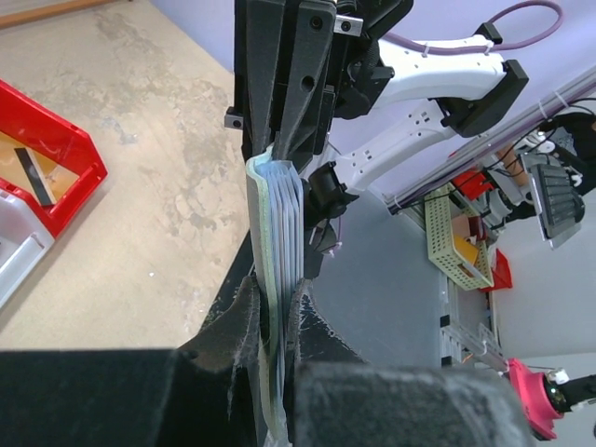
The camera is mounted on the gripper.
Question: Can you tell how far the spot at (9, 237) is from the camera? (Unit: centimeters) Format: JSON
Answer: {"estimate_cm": 40}

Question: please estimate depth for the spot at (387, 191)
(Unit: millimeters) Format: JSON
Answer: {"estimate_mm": 1008}

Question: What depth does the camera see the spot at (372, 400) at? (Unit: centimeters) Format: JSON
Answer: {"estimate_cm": 3}

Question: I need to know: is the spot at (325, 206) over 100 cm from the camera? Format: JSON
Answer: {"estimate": false}

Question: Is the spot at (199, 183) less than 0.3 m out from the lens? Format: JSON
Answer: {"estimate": false}

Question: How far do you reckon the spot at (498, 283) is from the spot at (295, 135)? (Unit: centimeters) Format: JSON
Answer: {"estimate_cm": 315}

